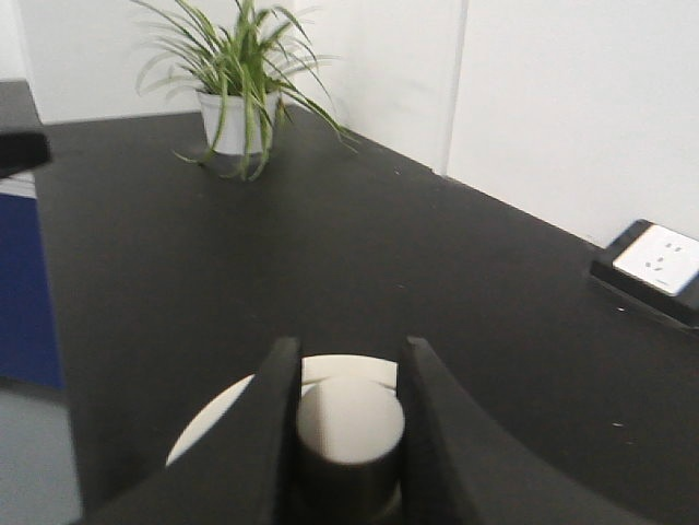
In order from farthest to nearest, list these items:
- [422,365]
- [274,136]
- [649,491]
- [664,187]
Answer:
[274,136] > [664,187] > [649,491] > [422,365]

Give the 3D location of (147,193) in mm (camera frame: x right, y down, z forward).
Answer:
(-362, -90, 940)

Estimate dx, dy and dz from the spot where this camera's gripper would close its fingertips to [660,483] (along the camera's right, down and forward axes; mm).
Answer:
(250, 166, 321)

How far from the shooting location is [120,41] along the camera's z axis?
132.1 centimetres

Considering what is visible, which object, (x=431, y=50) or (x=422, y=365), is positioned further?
(x=431, y=50)

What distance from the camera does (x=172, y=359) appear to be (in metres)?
0.553

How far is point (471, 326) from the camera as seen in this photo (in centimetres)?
62.9

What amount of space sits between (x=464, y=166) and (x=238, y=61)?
0.487 meters

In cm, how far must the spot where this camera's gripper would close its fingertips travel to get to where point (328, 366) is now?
2.5

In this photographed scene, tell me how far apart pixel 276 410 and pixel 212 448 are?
1.3 centimetres

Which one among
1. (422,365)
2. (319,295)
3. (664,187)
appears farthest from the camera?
(664,187)

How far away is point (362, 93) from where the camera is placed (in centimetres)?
130.1

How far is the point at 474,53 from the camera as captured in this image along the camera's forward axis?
96.8cm

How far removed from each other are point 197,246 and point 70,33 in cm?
82.3

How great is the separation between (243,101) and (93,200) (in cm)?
34.9

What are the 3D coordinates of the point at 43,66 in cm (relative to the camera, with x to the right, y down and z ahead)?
(-73.3, -42.0, 126.1)

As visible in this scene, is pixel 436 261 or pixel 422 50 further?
pixel 422 50

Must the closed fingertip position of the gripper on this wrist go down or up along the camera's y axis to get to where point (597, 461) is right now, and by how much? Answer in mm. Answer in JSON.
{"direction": "down", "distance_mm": 155}

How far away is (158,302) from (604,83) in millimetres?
671

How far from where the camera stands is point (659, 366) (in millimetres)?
577

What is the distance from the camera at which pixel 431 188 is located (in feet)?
3.371

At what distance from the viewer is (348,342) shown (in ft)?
1.938

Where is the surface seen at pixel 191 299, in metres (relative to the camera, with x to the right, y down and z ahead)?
(-0.199, 0.067, 0.654)

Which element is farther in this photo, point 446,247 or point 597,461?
point 446,247

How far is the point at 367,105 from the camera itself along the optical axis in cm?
129.6

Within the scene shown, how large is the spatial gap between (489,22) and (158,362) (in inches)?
29.95

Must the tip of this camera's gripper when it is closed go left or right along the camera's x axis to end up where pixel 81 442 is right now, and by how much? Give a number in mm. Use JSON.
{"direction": "left", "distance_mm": 228}
